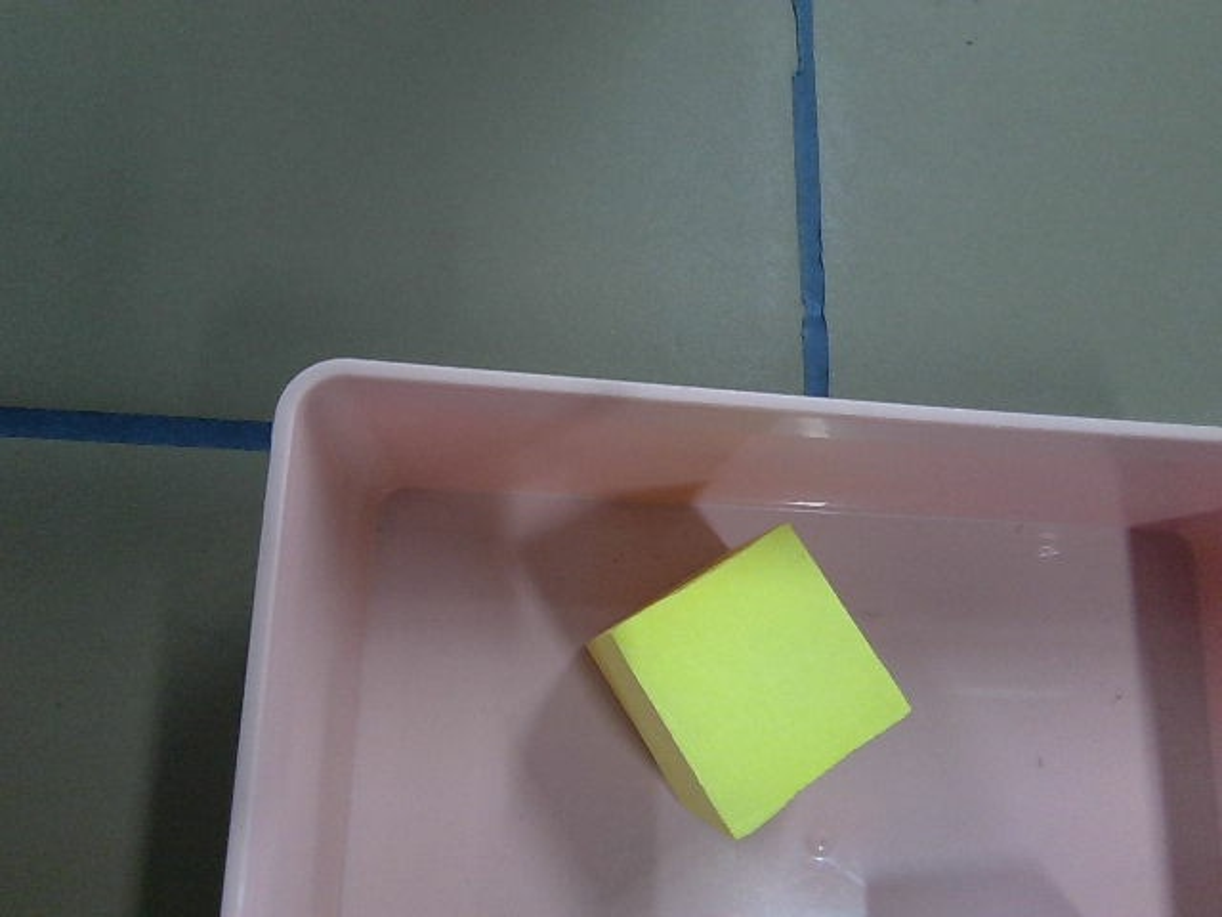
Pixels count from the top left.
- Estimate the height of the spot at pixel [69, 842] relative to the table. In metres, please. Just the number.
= 0.000
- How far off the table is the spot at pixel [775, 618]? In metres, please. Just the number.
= 0.062
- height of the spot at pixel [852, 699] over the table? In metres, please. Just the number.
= 0.062
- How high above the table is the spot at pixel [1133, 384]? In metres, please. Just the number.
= 0.000
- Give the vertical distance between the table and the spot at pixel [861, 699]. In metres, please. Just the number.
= 0.062
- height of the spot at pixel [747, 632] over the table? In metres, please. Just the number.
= 0.062
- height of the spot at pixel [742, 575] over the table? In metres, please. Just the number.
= 0.062
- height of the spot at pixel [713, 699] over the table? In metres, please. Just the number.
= 0.062
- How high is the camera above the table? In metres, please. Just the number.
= 0.304
